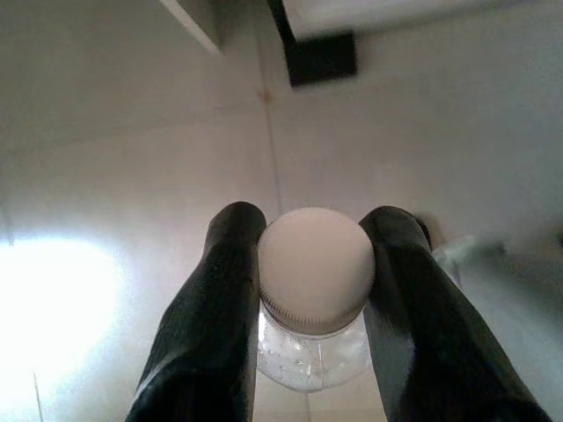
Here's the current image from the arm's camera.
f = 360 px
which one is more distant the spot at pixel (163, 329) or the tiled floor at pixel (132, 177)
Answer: tiled floor at pixel (132, 177)
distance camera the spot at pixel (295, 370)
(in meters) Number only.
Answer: 0.108
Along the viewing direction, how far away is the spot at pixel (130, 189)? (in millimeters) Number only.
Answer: 690
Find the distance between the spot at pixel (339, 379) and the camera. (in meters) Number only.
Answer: 0.112
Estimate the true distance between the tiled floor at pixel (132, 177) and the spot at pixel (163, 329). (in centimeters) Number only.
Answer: 68.8
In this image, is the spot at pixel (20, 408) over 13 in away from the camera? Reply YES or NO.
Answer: YES
